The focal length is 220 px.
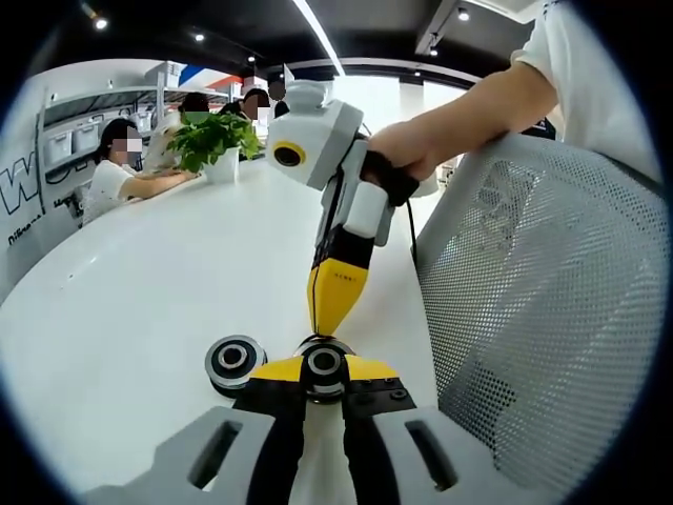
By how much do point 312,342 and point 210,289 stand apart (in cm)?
13.8

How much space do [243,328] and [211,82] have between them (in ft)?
15.48

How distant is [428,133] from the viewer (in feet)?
0.55

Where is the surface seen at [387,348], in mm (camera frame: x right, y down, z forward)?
(41, 68, 151)

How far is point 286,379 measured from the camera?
0.08m

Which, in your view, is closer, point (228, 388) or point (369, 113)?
point (228, 388)

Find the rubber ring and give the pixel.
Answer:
(215, 364)

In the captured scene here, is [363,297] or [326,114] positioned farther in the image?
[363,297]

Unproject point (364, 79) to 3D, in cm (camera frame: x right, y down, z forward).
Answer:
(81.5, -443.8, 424.2)

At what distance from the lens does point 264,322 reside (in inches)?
6.84

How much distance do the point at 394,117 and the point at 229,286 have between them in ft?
19.15

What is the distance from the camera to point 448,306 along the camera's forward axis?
0.19 meters

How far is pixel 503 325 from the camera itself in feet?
0.40

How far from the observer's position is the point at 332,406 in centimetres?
11.2

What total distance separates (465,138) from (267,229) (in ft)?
0.98

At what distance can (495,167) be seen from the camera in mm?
177

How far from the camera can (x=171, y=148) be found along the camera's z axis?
1.882 ft

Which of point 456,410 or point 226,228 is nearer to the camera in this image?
point 456,410
